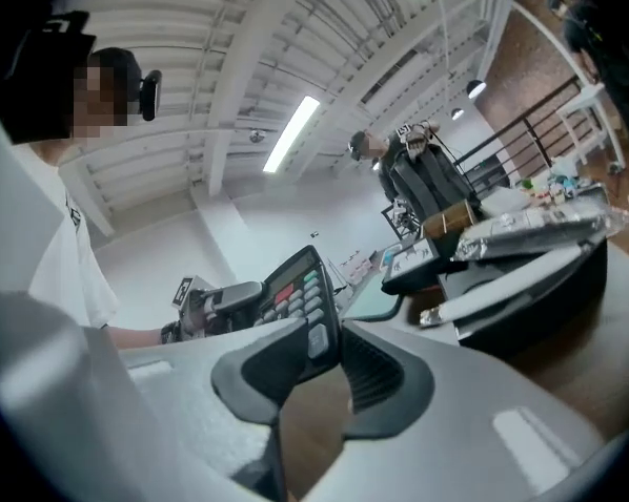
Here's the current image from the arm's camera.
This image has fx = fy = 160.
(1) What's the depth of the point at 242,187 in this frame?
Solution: ~2.82 metres
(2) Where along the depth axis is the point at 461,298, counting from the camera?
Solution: ~0.18 metres
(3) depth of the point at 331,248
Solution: ~3.57 metres
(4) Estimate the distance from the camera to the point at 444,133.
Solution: ~3.63 metres
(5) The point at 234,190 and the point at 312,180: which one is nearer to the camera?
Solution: the point at 234,190
